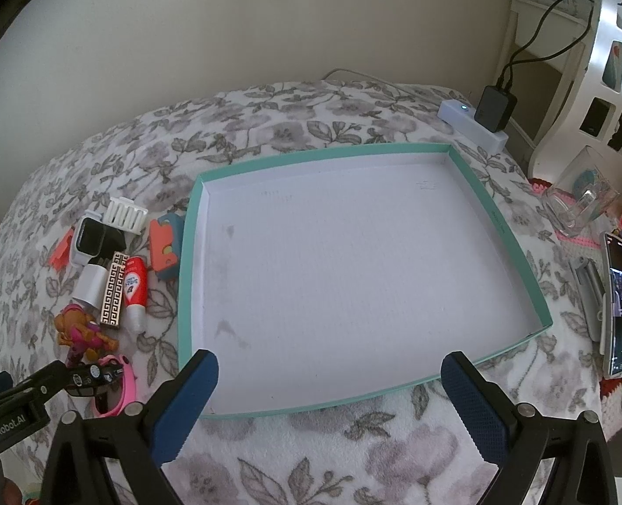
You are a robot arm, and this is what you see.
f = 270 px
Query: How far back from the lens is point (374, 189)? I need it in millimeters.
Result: I'd estimate 273 millimeters.
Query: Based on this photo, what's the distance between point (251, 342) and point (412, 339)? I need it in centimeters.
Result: My estimate is 12.5 centimeters.
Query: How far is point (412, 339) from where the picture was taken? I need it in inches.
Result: Estimated at 7.4 inches.
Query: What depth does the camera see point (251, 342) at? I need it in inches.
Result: It's roughly 7.7 inches from the lens.
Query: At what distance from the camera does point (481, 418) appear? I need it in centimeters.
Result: Point (481, 418) sits about 6.1 centimeters away.
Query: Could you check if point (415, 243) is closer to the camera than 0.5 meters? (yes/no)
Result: Yes
